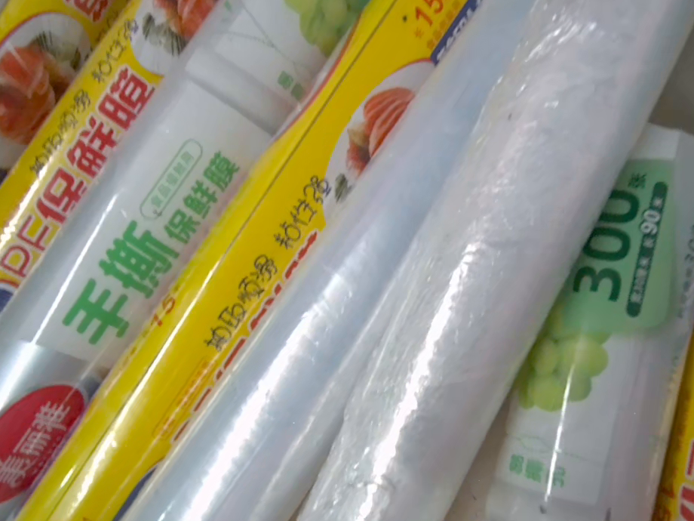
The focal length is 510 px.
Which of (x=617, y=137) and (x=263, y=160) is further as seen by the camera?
(x=263, y=160)

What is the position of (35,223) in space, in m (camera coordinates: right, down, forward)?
(-0.124, -0.013, 0.231)

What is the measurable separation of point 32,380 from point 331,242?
0.416ft

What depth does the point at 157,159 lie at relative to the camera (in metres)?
0.203

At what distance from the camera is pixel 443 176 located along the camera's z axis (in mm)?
169

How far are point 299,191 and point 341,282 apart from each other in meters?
0.040

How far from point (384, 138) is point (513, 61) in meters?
0.056

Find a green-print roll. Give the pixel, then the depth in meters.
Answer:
(597,354), 0.137 meters

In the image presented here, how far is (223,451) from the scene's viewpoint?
0.567 feet

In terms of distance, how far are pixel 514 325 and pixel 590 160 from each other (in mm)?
46

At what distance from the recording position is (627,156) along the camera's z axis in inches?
5.31

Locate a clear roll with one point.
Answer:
(465, 306)

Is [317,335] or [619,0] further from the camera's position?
[317,335]

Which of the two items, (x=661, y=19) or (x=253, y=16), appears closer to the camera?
(x=661, y=19)

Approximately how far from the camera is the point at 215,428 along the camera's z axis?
0.583ft

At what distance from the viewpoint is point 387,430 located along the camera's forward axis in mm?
142

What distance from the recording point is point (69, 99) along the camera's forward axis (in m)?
0.235

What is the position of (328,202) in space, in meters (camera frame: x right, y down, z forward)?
(-0.005, -0.019, 0.191)

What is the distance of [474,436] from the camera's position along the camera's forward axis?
0.463ft
